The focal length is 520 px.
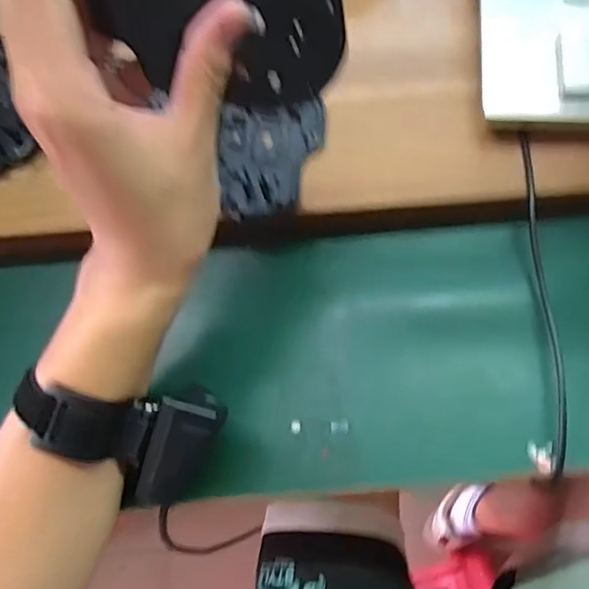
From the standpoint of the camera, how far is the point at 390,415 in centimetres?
32.9

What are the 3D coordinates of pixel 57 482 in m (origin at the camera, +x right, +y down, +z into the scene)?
(-0.125, 0.104, 0.299)

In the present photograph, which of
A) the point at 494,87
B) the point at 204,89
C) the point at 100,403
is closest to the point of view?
the point at 204,89

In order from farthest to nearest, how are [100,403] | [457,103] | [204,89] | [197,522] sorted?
1. [197,522]
2. [457,103]
3. [100,403]
4. [204,89]

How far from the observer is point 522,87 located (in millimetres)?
347

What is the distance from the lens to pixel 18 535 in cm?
29.8

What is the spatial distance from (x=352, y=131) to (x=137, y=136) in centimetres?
18.0

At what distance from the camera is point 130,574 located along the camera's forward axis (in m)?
0.954

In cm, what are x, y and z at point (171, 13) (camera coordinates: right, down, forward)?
(-4.5, -11.0, 25.7)

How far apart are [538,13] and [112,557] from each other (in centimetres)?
99.5

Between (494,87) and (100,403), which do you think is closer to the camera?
(100,403)

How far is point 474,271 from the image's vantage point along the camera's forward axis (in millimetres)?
375

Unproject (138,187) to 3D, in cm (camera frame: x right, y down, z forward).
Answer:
(-6.3, -4.2, 25.9)

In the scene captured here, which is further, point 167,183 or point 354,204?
point 354,204

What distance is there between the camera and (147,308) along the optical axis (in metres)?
0.283

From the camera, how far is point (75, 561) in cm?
31.4

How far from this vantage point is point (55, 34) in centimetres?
23.7

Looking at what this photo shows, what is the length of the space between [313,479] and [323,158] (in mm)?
217

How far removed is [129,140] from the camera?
0.252 metres

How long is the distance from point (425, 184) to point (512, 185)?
61mm

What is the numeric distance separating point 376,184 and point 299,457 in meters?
0.194

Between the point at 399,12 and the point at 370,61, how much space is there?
4.7 centimetres

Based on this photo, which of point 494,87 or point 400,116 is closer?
point 494,87
